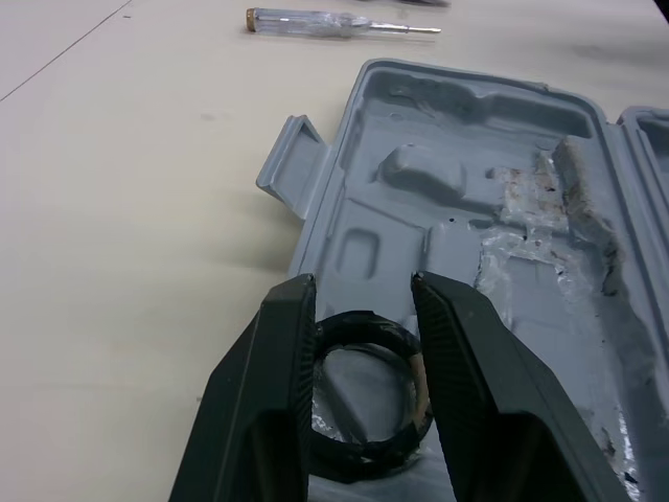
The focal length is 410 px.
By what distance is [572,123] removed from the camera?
206 millimetres

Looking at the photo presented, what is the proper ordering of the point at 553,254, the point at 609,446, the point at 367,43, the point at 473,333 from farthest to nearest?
1. the point at 367,43
2. the point at 553,254
3. the point at 609,446
4. the point at 473,333

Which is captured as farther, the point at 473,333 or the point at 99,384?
the point at 99,384

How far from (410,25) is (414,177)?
7.29 inches

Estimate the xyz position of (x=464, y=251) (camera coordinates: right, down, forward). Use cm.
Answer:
(4.5, 0.0, 14.3)

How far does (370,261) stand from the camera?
14.8 centimetres

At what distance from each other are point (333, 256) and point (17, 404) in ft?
0.363

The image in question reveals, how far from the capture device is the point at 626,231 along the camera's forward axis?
0.156 meters

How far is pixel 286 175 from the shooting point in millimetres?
146

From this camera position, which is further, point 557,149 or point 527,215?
point 557,149

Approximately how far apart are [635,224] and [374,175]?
0.102 m

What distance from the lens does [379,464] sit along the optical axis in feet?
0.331

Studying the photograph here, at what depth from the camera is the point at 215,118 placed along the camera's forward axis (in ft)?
0.716

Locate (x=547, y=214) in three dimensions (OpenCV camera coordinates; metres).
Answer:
(0.090, -0.016, 0.172)

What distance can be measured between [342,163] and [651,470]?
0.141 m

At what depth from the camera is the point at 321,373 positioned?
0.400 feet

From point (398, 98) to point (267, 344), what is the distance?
0.183 meters

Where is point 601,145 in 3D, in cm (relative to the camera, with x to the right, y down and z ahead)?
(12.3, -4.9, 18.8)

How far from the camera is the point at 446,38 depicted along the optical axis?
0.944ft

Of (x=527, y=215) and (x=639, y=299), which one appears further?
(x=527, y=215)

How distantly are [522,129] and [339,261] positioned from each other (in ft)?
0.429

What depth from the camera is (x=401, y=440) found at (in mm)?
104

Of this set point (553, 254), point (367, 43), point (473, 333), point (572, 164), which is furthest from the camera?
point (367, 43)
